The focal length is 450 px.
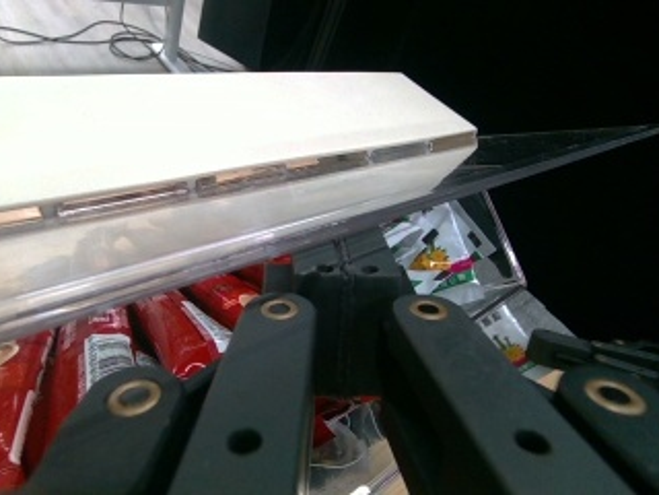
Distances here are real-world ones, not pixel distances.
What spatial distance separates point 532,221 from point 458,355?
4.443 feet

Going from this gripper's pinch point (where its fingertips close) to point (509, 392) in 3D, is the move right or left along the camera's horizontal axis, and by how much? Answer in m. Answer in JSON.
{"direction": "right", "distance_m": 0.021}

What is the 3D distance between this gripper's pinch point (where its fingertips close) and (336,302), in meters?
0.02

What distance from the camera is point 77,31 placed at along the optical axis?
1.90 meters

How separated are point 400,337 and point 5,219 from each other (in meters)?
0.10

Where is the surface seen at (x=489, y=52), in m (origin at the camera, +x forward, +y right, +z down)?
(1.218, 0.423, -0.519)

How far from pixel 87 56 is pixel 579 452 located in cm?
220.0

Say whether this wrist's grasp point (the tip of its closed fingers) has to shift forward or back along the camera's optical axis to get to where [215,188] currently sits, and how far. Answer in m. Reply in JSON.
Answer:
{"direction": "forward", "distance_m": 0.045}

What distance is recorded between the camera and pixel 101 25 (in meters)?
2.01

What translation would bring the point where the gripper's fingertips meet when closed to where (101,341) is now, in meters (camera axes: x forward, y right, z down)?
(0.003, -0.063, 0.023)

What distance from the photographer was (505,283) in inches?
9.98

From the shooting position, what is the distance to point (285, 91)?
0.21 m

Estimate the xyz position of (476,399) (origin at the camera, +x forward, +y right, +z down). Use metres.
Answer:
(0.058, 0.019, 0.019)

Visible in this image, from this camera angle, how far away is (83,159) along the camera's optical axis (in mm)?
133

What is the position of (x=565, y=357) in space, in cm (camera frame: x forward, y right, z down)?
(34.3, 17.4, 8.2)

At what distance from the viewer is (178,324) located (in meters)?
0.12

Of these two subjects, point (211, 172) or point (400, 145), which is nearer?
point (211, 172)

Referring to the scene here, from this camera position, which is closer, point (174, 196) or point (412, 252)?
point (174, 196)

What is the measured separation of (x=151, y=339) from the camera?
127mm

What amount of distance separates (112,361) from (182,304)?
0.099ft

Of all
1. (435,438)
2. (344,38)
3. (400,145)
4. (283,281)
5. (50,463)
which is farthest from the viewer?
(344,38)

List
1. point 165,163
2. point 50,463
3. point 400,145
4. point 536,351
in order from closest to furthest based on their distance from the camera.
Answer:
point 50,463 < point 165,163 < point 400,145 < point 536,351

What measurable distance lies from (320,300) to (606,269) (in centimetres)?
132.1

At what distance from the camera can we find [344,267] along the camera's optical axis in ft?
0.31

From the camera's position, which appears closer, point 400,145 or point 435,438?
point 435,438

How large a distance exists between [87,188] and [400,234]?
0.15m

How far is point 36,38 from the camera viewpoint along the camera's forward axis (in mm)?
1754
